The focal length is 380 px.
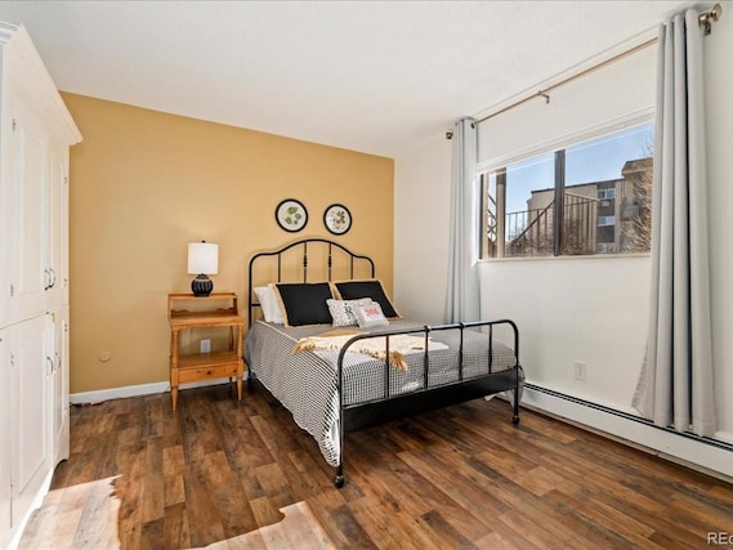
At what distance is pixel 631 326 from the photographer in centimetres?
233

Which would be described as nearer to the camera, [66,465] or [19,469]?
[19,469]

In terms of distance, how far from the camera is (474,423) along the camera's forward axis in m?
2.64

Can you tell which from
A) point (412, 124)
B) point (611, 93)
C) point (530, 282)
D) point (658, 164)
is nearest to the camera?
point (658, 164)

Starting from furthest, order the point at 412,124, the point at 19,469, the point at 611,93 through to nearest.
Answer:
the point at 412,124, the point at 611,93, the point at 19,469

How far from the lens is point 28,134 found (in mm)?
1657

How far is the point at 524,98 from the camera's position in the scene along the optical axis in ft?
9.72

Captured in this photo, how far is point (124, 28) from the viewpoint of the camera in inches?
88.1

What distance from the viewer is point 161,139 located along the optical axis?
133 inches

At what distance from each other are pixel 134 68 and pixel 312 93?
3.97ft

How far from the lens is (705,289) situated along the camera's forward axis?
190 cm

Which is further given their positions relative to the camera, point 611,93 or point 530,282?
point 530,282

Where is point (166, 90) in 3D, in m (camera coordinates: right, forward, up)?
(-1.54, 2.99, 1.42)

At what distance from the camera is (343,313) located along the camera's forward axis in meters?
3.33

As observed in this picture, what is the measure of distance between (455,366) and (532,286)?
1.10 metres

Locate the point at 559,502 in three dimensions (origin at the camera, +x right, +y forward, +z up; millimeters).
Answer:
(901, 1736, -1061)

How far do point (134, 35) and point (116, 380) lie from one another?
2.57 metres

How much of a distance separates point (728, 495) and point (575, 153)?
7.21 ft

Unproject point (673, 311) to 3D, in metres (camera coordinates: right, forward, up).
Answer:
(1.66, 2.00, -0.20)

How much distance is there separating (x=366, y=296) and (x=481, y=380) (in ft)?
5.09

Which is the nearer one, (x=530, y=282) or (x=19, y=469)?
(x=19, y=469)

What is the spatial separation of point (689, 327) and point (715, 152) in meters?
0.94

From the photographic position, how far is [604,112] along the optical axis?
8.13 feet
